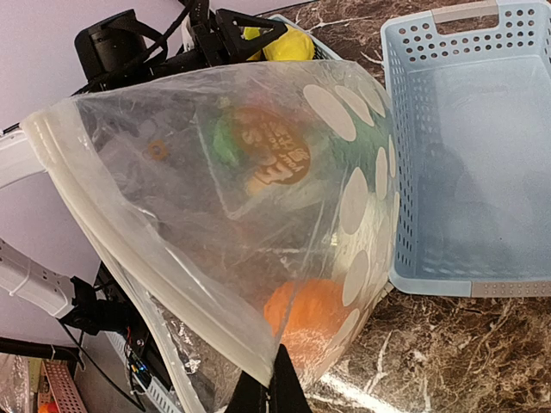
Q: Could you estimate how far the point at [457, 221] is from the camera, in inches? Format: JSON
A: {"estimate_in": 9.9}
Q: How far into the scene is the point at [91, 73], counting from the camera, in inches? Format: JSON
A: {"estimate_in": 9.5}
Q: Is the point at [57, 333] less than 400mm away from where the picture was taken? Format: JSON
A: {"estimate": false}
